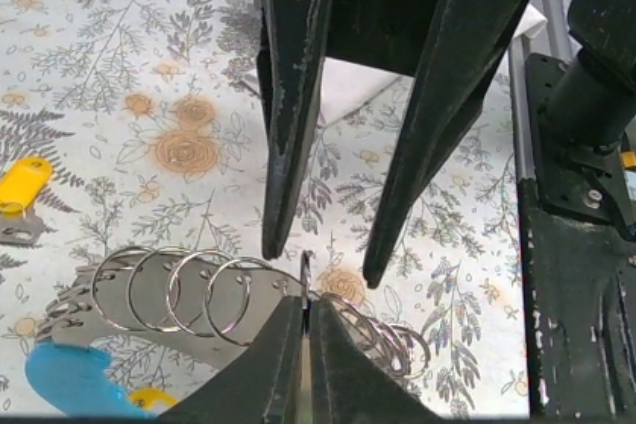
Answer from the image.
The separation between the fingertips and the light-blue curved strip at (x=72, y=382) measures 180mm.
